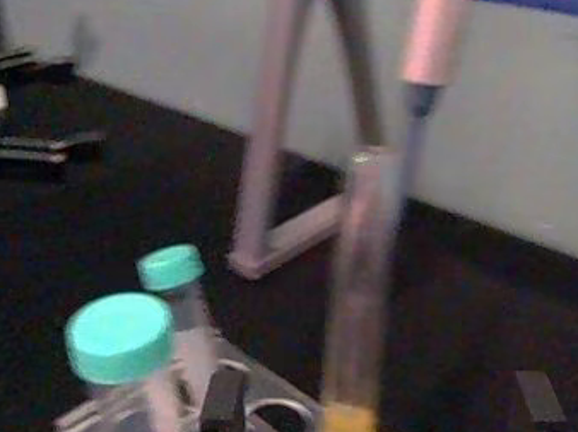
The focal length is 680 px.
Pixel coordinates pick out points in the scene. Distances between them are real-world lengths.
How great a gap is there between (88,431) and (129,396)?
0.041 meters

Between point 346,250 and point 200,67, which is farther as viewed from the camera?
point 200,67

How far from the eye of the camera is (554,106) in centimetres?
45.6

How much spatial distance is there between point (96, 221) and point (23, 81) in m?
0.144

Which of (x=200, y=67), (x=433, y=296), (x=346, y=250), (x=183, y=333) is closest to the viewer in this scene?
(x=346, y=250)

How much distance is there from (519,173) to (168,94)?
436mm

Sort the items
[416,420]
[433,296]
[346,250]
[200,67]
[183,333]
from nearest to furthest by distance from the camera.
[346,250], [183,333], [416,420], [433,296], [200,67]

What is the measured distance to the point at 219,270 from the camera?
19.26 inches

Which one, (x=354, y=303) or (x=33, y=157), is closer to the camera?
(x=354, y=303)

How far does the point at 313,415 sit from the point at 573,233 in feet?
0.978

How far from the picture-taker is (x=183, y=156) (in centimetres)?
65.9

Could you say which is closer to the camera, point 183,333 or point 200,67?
point 183,333

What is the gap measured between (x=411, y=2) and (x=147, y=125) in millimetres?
338

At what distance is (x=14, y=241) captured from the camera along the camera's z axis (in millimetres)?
533

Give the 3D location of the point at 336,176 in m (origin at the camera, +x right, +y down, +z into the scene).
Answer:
(0.044, -0.036, 0.614)

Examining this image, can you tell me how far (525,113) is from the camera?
0.474 meters

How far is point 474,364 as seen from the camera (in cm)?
39.1

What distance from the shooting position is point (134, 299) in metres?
0.256

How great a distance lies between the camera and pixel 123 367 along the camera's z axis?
23.3 cm

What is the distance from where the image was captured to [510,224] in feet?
1.705

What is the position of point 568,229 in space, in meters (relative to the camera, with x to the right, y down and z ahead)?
(0.208, 0.010, 0.486)

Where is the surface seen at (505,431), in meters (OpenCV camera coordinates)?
(0.113, 0.112, 0.347)

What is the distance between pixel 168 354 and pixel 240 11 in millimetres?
474
